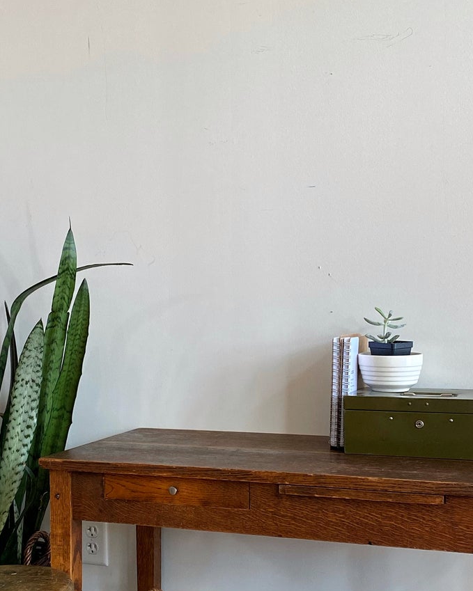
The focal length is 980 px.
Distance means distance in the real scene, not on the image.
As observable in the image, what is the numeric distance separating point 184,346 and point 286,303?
0.29 m

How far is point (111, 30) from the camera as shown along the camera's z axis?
2.60 meters

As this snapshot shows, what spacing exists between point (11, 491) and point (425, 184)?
1196mm

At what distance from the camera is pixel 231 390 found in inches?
97.6

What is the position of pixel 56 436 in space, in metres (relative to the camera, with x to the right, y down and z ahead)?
(-0.43, 0.34, 2.29)

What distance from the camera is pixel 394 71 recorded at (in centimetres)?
234

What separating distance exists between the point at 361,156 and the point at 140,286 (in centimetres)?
65

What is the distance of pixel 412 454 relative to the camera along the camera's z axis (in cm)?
204

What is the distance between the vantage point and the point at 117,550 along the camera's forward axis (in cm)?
257

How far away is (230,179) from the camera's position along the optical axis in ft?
8.13

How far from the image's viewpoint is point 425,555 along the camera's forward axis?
231 cm

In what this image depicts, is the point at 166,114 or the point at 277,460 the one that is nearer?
the point at 277,460

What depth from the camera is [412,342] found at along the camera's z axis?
7.39ft

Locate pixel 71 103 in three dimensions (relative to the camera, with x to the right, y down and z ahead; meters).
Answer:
(-0.44, -0.51, 2.63)

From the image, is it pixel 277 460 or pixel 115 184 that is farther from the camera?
pixel 115 184

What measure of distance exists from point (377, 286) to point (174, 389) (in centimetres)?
59

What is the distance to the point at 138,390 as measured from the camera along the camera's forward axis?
101 inches

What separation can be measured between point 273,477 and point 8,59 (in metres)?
1.46

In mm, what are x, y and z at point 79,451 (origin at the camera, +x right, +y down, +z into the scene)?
(-351, 348, 2137)

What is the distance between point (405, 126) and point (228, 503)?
980mm
